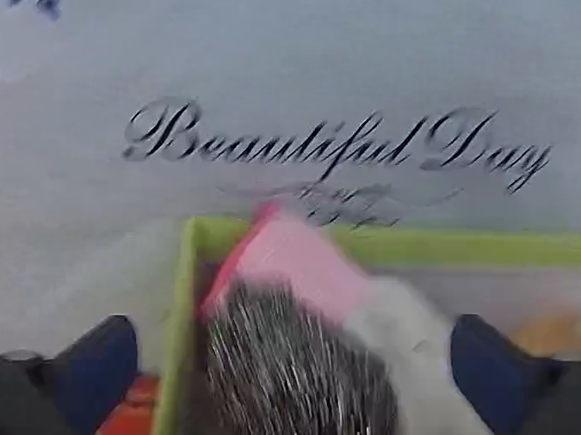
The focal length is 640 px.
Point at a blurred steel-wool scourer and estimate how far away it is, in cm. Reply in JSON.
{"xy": [302, 405], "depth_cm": 19.0}
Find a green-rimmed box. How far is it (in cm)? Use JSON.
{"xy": [517, 248], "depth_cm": 26.7}
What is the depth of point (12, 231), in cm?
26.0
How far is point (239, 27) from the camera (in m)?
0.222
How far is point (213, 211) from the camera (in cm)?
25.9
